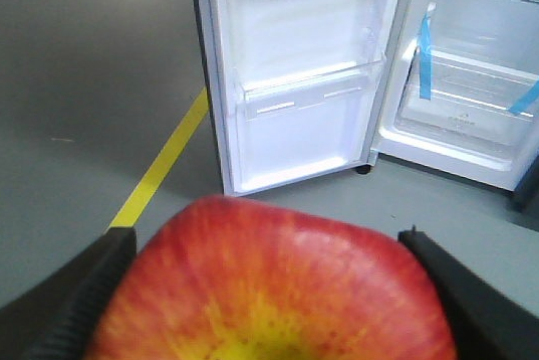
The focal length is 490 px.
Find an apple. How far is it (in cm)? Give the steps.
Position in the image: (251, 300)
Edges: (112, 297), (437, 297)
Apparent size = 437 - 112 = 325 px
Real size ~ 5.8 cm
Distance from the camera = focal length * real size / apparent size = 490 * 5.8 / 325 = 8.7 cm
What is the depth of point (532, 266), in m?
1.179
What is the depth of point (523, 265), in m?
1.181
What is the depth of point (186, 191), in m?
1.321
